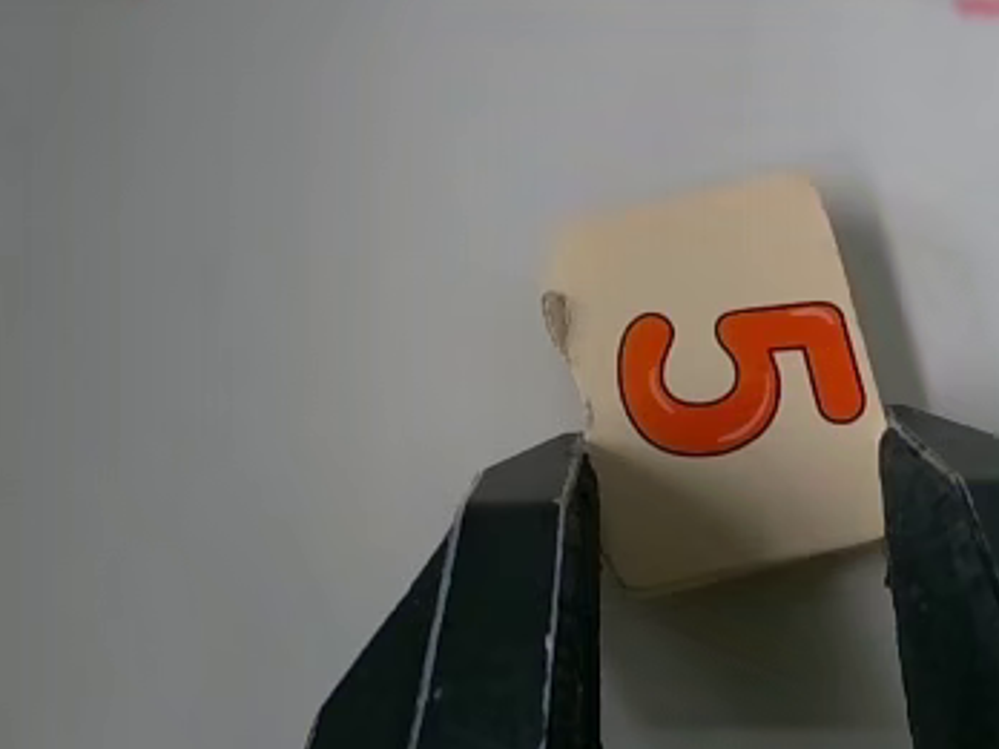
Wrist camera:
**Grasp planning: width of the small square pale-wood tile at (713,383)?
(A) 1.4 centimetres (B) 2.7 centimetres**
(B) 2.7 centimetres

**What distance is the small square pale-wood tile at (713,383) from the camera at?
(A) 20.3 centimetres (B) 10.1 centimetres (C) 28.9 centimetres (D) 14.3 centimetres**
(B) 10.1 centimetres

